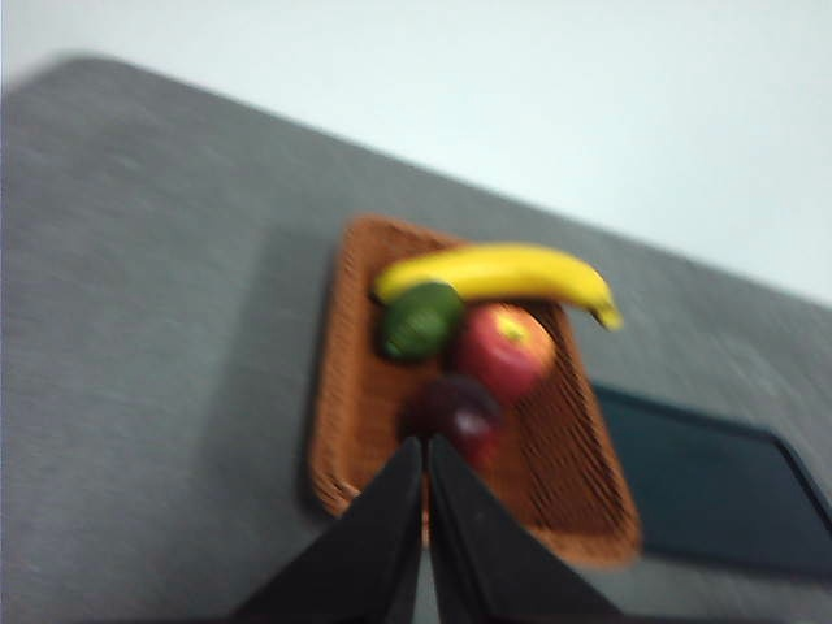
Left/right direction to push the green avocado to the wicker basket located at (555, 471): right.
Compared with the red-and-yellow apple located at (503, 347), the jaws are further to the left in the image.
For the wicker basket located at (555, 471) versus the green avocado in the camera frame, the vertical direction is down.
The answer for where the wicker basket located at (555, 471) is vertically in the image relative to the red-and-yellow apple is down.
